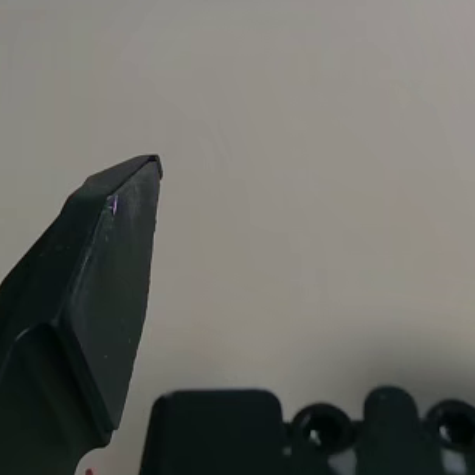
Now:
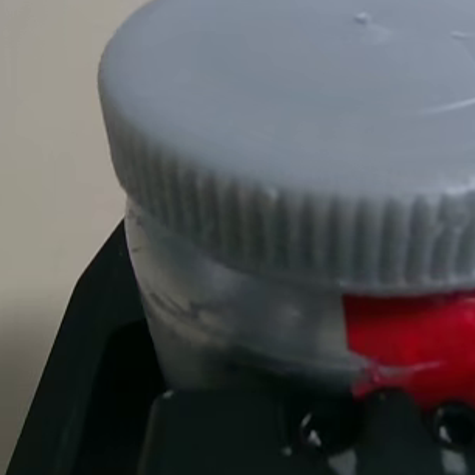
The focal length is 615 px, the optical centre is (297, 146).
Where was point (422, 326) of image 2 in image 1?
out of view
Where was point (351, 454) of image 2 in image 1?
on the gripper
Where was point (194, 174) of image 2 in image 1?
out of view
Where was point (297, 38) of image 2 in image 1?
out of view
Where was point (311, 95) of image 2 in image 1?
out of view
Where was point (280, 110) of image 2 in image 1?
out of view
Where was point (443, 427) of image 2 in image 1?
on the gripper
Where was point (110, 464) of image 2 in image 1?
on the gripper
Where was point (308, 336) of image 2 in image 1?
out of view
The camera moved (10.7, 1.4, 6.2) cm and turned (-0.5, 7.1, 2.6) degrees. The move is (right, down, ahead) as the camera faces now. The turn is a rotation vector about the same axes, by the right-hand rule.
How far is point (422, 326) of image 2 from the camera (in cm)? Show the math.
Match in image 1: out of view, so can't triangulate
Depth: about 6.2 cm
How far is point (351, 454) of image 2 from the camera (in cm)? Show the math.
Match in image 1: it moves with the camera, so can't triangulate
Depth: about 5.7 cm
